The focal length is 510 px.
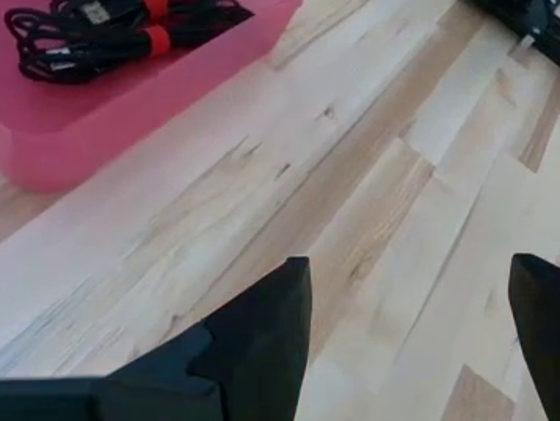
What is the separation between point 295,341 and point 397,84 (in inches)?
16.46

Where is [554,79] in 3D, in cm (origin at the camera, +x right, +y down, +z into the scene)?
(33.2, -15.9, 56.6)

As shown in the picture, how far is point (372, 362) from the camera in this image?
31.7cm

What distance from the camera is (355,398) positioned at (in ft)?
0.99

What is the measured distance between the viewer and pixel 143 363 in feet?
0.22

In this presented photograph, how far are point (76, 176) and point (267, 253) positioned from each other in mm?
120

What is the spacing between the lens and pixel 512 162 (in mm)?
462

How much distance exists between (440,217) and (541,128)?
8.26 inches

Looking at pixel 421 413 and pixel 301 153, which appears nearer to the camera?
pixel 421 413

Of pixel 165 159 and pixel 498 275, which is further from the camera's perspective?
pixel 498 275

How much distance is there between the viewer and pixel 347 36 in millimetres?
480

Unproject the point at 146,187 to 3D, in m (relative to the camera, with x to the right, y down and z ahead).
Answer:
(-0.082, -0.015, 0.335)

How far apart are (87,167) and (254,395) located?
0.27 m

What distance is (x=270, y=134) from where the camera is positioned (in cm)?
38.8

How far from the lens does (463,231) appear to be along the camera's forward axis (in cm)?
39.7

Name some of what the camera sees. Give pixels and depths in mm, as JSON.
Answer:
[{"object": "black bundles", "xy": [93, 36], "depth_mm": 348}]

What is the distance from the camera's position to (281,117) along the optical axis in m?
0.40

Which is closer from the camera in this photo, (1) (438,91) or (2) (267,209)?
(2) (267,209)
